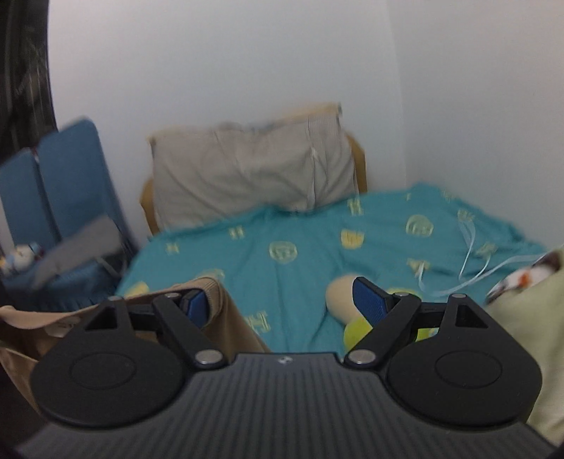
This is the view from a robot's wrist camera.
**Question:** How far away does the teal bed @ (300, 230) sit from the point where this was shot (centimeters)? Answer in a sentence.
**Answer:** Looking through the camera, the teal bed @ (300, 230) is about 72.5 cm away.

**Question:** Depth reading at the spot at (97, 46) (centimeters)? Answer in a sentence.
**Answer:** The distance between the lens and the spot at (97, 46) is 68.8 cm.

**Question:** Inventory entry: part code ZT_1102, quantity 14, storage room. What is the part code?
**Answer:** The part code is ZT_1102.

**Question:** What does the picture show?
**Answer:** A gripper's two dark fingers are in front of a bed with a teal patterned cover, with a cloth draped over the headboard and pale walls behind.

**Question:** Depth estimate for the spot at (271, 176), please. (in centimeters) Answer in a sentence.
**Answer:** The camera sees the spot at (271, 176) at a depth of 78.4 cm.

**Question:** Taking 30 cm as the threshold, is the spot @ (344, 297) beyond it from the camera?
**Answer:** Yes.

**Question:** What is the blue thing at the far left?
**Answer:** A blue chair or seat.

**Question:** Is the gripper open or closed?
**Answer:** It's open.

